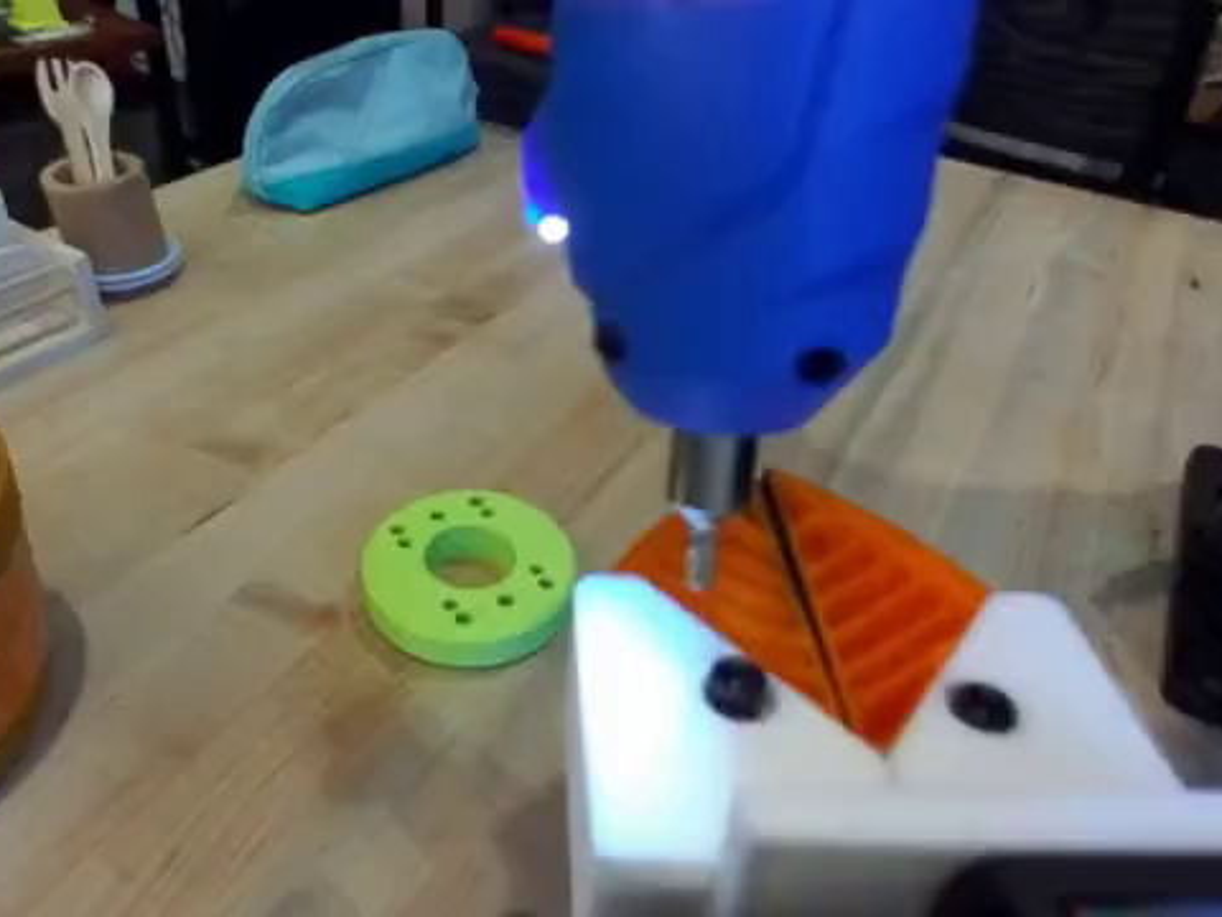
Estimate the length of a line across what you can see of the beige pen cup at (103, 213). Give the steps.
Real size ≈ 5.5 cm
Edges: (59, 228), (151, 199)
Apparent size = √((151 − 59)² + (228 − 199)²) = 96 px
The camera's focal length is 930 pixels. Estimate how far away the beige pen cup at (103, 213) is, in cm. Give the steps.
Depth = focal length × real size ÷ apparent size = 930 × 5.5 ÷ 96 = 53.3 cm
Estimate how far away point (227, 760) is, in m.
0.323
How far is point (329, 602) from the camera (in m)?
0.384
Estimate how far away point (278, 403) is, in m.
0.492
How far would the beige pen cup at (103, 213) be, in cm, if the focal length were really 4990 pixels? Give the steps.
Depth = focal length × real size ÷ apparent size = 4990 × 5.5 ÷ 96 = 285.9 cm
